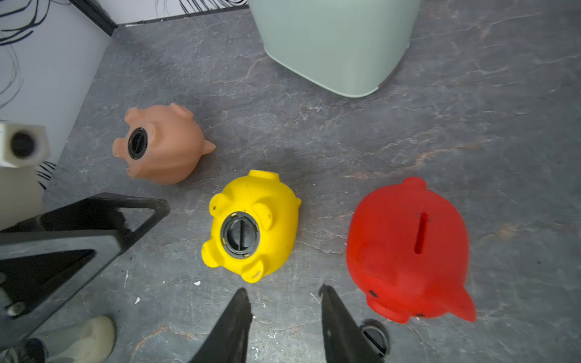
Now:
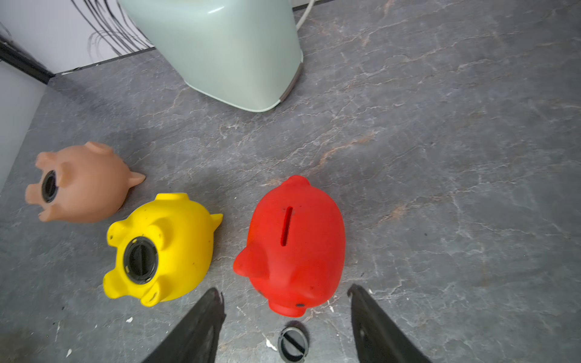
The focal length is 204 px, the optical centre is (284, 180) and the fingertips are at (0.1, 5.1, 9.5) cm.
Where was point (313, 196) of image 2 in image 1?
[440, 203]
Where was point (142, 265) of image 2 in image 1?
[240, 240]
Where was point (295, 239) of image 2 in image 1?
[431, 249]
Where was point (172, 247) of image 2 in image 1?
[275, 229]
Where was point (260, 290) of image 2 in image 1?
[371, 290]
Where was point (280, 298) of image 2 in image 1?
[401, 303]
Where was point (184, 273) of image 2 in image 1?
[279, 255]
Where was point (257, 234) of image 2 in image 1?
[376, 233]
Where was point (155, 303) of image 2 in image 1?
[256, 280]
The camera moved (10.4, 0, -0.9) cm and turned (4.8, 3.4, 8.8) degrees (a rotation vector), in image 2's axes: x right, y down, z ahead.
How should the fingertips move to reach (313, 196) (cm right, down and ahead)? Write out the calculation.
Match in image 1: (440, 203)
Lens distortion: small
With the camera's turn undone = (440, 203) rotated by (-4.8, -3.4, -8.8) degrees = (426, 197)
Shift in x = 426 - 313 = 113 px
Pixels from centre = 426 - 284 = 142 px
Depth = (focal length × move right - pixels from centre × move ahead) / shift = (204 × 10.4 - 142 × (-0.9)) / 113 = (2121.6 - (-127.8)) / 113 = 2249.4 / 113 = 19.9 cm
Right of the camera ≈ 2.9 cm
Down from the camera ≈ 1.4 cm
Offset = (right, down, depth) - fingertips = (2.9, 1.4, 19.9) - (0.1, 5.1, 9.5) = (2.8, -3.7, 10.4) cm
Between the fingers? no
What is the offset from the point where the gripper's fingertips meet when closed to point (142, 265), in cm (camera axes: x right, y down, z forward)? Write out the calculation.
Match in image 1: (240, 240)
Lens distortion: small
With the camera's turn undone = (240, 240) rotated by (-4.8, -3.4, -8.8) degrees = (237, 267)
Shift in x = 237 - 142 = 95 px
Pixels from centre = 237 - 284 = -47 px
Depth = (focal length × move right - pixels from centre × move ahead) / shift = (204 × 10.4 - (-47) × (-0.9)) / 95 = (2121.6 - 42.3) / 95 = 2079.3 / 95 = 21.9 cm
Right of the camera ≈ -15.2 cm
Down from the camera ≈ 8.5 cm
Offset = (right, down, depth) - fingertips = (-15.2, 8.5, 21.9) - (0.1, 5.1, 9.5) = (-15.3, 3.4, 12.4) cm
Between the fingers? no
